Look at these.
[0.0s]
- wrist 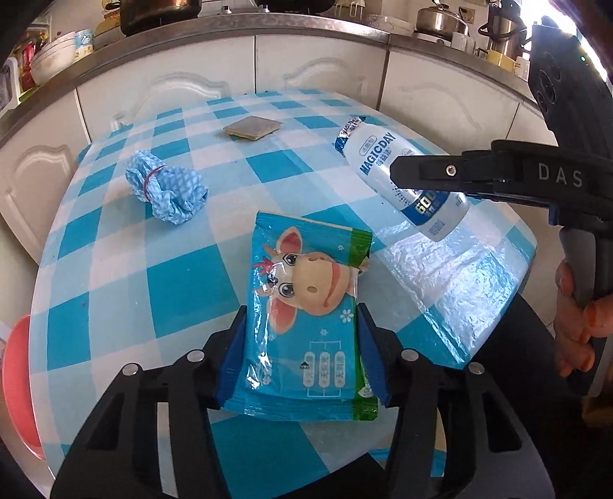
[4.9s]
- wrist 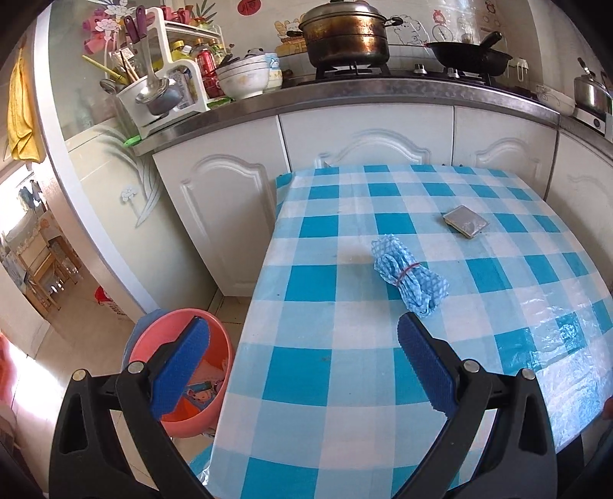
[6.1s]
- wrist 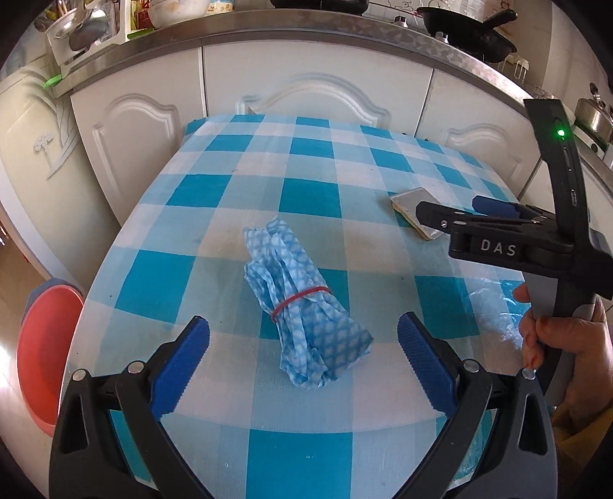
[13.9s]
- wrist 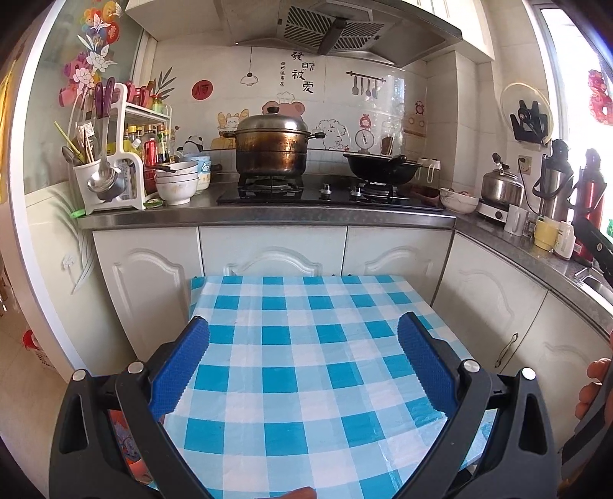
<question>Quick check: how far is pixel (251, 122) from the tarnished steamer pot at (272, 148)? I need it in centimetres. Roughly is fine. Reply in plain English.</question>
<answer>Measured point to point, pixel (251, 122) and the tarnished steamer pot at (272, 148) are 12 cm apart.</answer>
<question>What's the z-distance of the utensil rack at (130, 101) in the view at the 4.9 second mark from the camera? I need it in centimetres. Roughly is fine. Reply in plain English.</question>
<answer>Measured from the camera, the utensil rack at (130, 101) in the view at the 4.9 second mark is 37 cm away.</answer>
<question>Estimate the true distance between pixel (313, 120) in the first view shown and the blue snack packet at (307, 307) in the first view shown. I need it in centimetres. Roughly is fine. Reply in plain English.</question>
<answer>A straight line from pixel (313, 120) in the first view shown to the blue snack packet at (307, 307) in the first view shown would be 33 cm long.</answer>
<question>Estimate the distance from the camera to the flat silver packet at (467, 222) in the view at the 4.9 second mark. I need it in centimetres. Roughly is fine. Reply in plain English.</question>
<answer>The flat silver packet at (467, 222) in the view at the 4.9 second mark lies at roughly 29 cm from the camera.</answer>
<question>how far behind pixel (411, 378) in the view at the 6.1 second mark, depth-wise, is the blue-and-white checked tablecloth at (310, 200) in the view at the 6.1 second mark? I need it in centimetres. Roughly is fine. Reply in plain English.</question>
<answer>Seen from the camera, the blue-and-white checked tablecloth at (310, 200) in the view at the 6.1 second mark lies further off than pixel (411, 378) in the view at the 6.1 second mark by about 10 cm.</answer>
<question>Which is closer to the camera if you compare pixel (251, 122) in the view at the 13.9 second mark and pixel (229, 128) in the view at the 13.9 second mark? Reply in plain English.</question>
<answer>Of pixel (251, 122) in the view at the 13.9 second mark and pixel (229, 128) in the view at the 13.9 second mark, the lower depth value goes to pixel (251, 122) in the view at the 13.9 second mark.</answer>
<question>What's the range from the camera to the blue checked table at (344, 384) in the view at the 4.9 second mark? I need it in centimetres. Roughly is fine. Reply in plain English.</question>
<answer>The range from the camera to the blue checked table at (344, 384) in the view at the 4.9 second mark is 17 cm.</answer>
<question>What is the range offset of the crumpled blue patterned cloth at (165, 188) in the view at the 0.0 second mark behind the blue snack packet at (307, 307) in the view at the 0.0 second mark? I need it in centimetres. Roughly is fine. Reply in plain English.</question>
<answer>The crumpled blue patterned cloth at (165, 188) in the view at the 0.0 second mark sits deeper in the scene than the blue snack packet at (307, 307) in the view at the 0.0 second mark, by 4 cm.</answer>
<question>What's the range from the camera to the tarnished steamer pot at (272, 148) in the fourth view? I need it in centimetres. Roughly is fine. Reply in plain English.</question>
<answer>Seen from the camera, the tarnished steamer pot at (272, 148) in the fourth view lies at a depth of 68 cm.</answer>
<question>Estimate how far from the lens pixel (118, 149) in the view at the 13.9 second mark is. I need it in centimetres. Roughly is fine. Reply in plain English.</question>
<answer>The camera sees pixel (118, 149) in the view at the 13.9 second mark at a depth of 45 cm.</answer>
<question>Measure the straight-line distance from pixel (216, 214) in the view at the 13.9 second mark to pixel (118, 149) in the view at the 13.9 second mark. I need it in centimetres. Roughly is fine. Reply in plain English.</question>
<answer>The straight-line distance between pixel (216, 214) in the view at the 13.9 second mark and pixel (118, 149) in the view at the 13.9 second mark is 36 cm.</answer>
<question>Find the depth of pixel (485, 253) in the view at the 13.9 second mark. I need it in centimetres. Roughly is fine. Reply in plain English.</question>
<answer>From where the picture was taken, pixel (485, 253) in the view at the 13.9 second mark is about 56 cm away.</answer>
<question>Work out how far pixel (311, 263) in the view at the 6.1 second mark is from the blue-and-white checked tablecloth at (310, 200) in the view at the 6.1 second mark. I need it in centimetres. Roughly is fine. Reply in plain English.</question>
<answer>Taking depth into account, pixel (311, 263) in the view at the 6.1 second mark and the blue-and-white checked tablecloth at (310, 200) in the view at the 6.1 second mark are 10 cm apart.</answer>
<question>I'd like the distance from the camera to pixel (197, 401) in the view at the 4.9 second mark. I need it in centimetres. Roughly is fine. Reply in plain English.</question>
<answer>The distance between the lens and pixel (197, 401) in the view at the 4.9 second mark is 36 cm.</answer>
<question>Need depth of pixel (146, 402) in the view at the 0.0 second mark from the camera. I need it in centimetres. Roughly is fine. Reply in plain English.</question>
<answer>The z-distance from the camera to pixel (146, 402) in the view at the 0.0 second mark is 5 cm.</answer>
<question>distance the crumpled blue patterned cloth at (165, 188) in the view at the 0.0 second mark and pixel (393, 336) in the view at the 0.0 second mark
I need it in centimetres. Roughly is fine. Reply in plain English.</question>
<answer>The 3D distance between the crumpled blue patterned cloth at (165, 188) in the view at the 0.0 second mark and pixel (393, 336) in the view at the 0.0 second mark comes to 18 cm.</answer>
